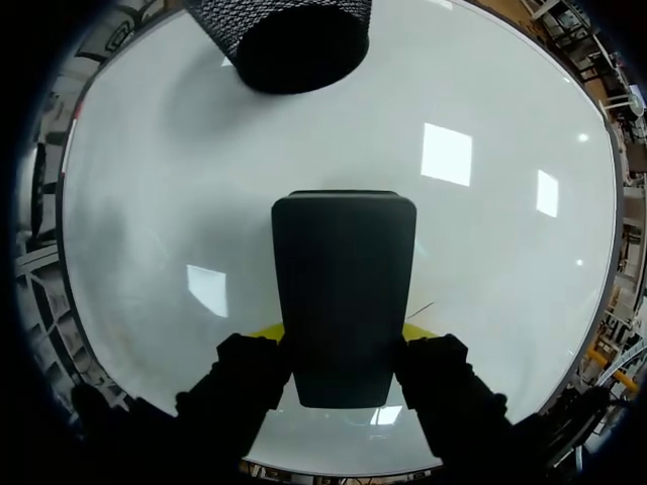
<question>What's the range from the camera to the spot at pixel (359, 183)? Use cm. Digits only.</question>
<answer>10</answer>
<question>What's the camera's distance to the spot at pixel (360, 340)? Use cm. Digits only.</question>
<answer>8</answer>
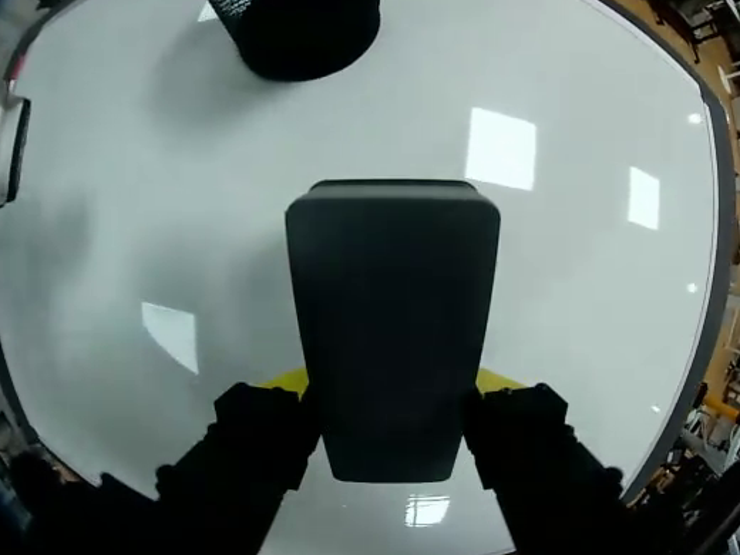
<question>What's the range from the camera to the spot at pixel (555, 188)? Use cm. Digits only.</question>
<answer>14</answer>
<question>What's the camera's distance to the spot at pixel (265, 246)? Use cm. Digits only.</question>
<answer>14</answer>
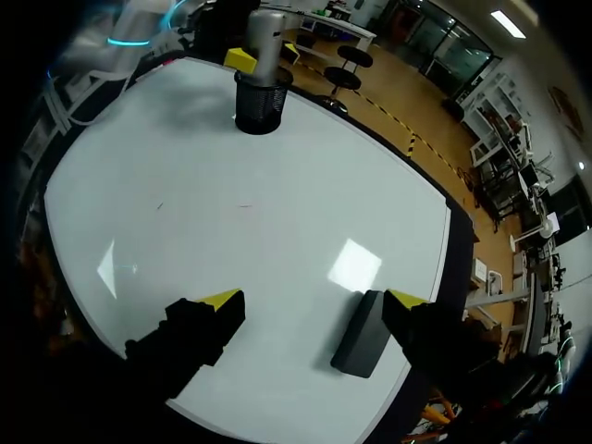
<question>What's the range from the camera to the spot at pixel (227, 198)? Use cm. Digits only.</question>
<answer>24</answer>
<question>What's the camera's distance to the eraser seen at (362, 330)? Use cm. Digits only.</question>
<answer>19</answer>
